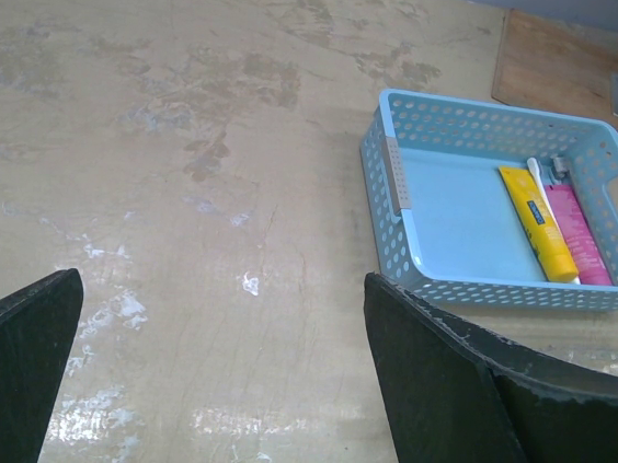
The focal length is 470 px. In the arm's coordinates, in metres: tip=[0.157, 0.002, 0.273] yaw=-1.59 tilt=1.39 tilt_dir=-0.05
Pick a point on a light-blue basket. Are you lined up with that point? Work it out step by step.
Light-blue basket: at (456, 254)
Spot straight below the gripper: (173, 407)
Offset right in the picture: about 0.287 m
Offset up in the picture: about 0.160 m
Picture right, in the arm's axes = (cos(yaw), sin(yaw)) = (cos(-1.59), sin(-1.59)) = (-0.019, -1.000)
Picture up, in the arm's axes = (-sin(yaw), cos(yaw)) = (1.000, -0.019)
Move = offset right * picture right + offset up * picture up = 0.287 * (-0.019, -1.000) + 0.160 * (1.000, -0.019) = (0.155, -0.290) m
New position = tip + move = (0.157, 0.002) + (0.155, -0.290) = (0.312, -0.288) m
Length of the move = sqrt(0.155^2 + (-0.290)^2) = 0.329 m
Lined up (within 0.02 m)? 0.329 >= 0.02, so no
